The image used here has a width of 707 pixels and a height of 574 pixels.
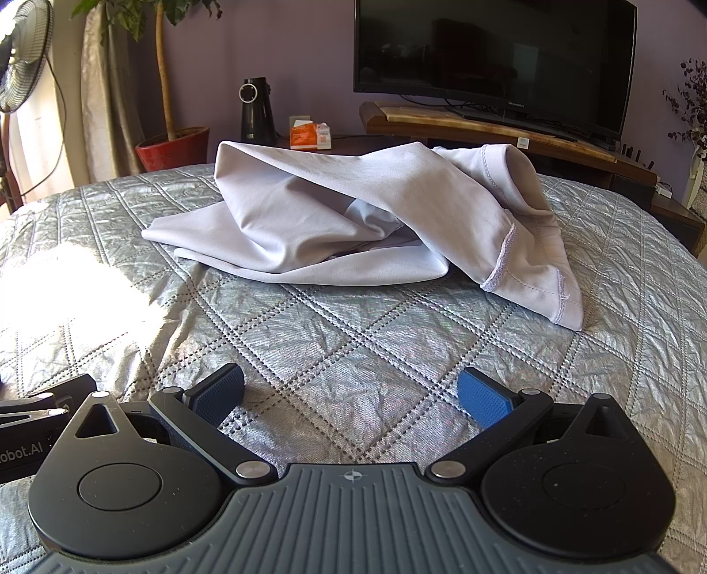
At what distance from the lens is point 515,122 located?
29.92 inches

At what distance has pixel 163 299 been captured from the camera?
0.178 m

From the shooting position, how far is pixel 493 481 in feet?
0.154

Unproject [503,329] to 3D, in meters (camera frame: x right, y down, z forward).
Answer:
(0.085, 0.020, 0.161)

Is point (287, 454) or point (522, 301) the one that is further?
point (522, 301)

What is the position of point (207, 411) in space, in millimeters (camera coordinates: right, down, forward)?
(-53, 42, 97)

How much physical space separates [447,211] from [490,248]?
0.104ft

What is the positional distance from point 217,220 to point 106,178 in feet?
3.180

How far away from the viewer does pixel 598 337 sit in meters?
0.153

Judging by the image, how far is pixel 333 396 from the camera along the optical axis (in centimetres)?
13.2

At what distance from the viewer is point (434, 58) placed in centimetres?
69.5

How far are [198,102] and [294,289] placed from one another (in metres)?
1.250

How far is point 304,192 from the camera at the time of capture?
199 mm

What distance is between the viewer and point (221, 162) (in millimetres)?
213

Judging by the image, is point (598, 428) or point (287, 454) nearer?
point (598, 428)

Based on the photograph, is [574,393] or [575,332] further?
[575,332]

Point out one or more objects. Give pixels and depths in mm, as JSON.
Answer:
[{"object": "red plant pot", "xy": [172, 147], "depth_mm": 706}, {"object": "dark television", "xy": [494, 58], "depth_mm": 667}, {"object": "pale lilac garment", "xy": [353, 220], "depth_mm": 196}]

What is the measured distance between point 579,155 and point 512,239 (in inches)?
36.04
